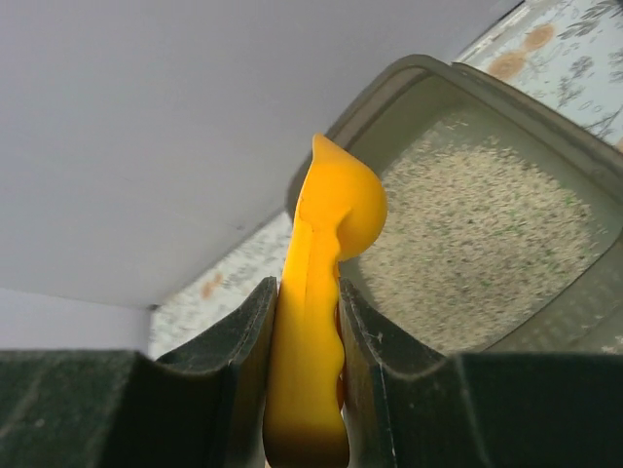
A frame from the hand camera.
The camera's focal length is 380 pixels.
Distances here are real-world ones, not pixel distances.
From the point at (100, 16) to the point at (209, 356) it is 0.443 meters.
The distance from the camera to the clean litter at (477, 253) comes out to 0.366 meters.
Along the camera's viewing axis, the stiff yellow-orange scoop at (326, 209) is 0.185 meters out.
In camera coordinates, the point at (164, 240) has a depth of 0.712 meters.
The depth at the point at (107, 24) is 0.393 meters.
Along the camera's viewing axis, the point at (209, 356) is 0.076 meters out.
Seen from the camera, the point at (324, 275) lies at a depth of 0.143 meters.
